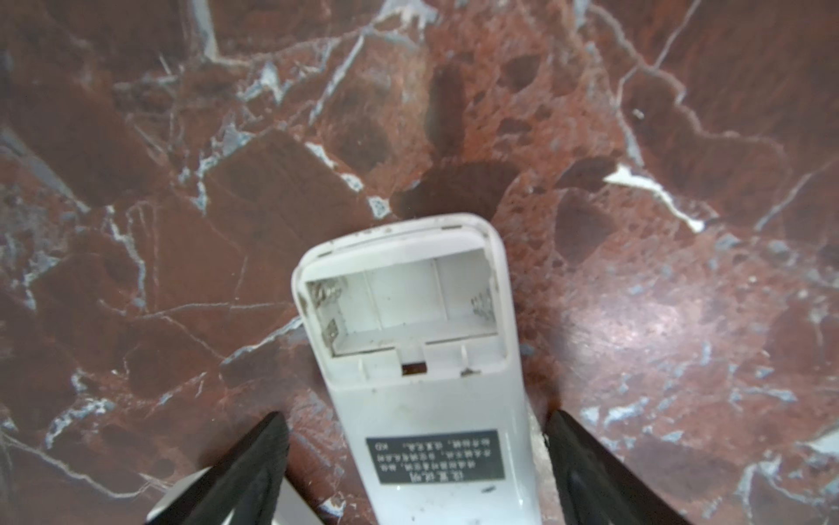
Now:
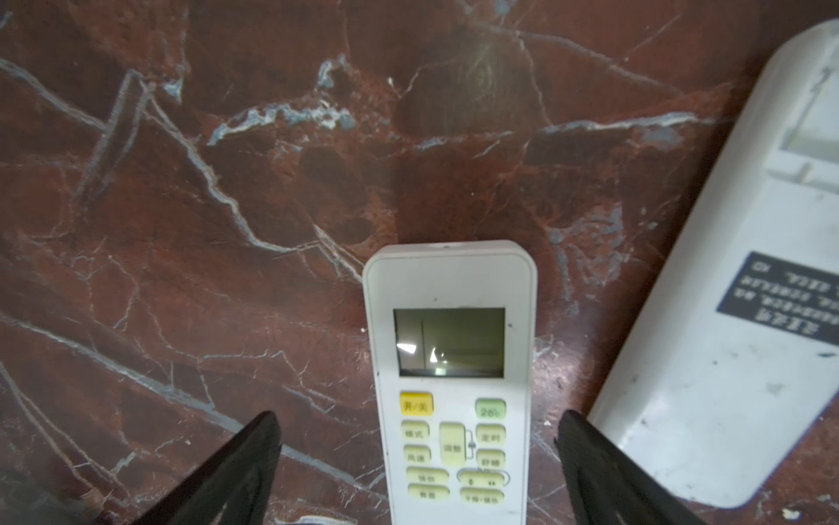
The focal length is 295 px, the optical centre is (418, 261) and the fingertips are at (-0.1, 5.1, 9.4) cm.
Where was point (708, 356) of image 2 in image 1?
[405, 515]
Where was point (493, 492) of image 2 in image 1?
out of view
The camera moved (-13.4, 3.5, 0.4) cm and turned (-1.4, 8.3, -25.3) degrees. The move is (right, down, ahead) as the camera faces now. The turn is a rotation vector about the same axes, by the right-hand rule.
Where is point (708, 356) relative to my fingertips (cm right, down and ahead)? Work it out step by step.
Match in image 1: (405, 515)
Lens distortion: small
With the camera's turn undone = (405, 515) rotated by (1.4, -8.3, 25.3) degrees = (254, 474)
Parallax in x = 254 − 708 = -454 px
Pixels from centre = 254 − 418 = -164 px
Depth = (focal length × move right − pixels from centre × move ahead) ÷ parallax = (295 × (-13.4) − (-164) × 0.4) ÷ (-454) = (-3953 − (-65.6)) ÷ (-454) = -3887.4 ÷ (-454) = 8.6 cm
Right of the camera ≈ 8.4 cm
Down from the camera ≈ 2.6 cm
Offset = (right, down, depth) − fingertips = (8.4, 2.6, 8.6) − (-0.1, 5.1, 9.4) = (8.5, -2.5, -0.8) cm
Is that point where the fingertips would close? no
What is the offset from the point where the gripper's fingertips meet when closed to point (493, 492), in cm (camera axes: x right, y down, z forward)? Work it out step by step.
Match in image 1: out of view, so can't triangulate
Depth by eye ≈ 11.3 cm
Right of the camera ≈ 2.9 cm
Down from the camera ≈ 8.3 cm
Offset = (right, down, depth) − fingertips = (2.9, 8.3, 11.3) − (-0.1, 5.1, 9.4) = (3.0, 3.2, 1.9) cm
Is that point where the fingertips would close? no
